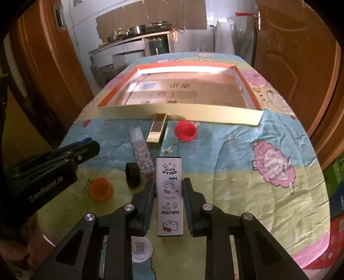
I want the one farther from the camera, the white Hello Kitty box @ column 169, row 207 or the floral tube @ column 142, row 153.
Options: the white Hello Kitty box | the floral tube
the floral tube
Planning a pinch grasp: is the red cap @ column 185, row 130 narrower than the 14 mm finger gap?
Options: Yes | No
No
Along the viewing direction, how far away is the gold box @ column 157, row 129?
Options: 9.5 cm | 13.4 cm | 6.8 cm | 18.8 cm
18.8 cm
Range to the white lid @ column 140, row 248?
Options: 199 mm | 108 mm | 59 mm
108 mm
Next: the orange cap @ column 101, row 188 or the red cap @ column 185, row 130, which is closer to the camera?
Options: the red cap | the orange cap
the orange cap
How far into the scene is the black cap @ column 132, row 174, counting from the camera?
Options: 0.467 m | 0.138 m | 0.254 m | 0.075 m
0.138 m
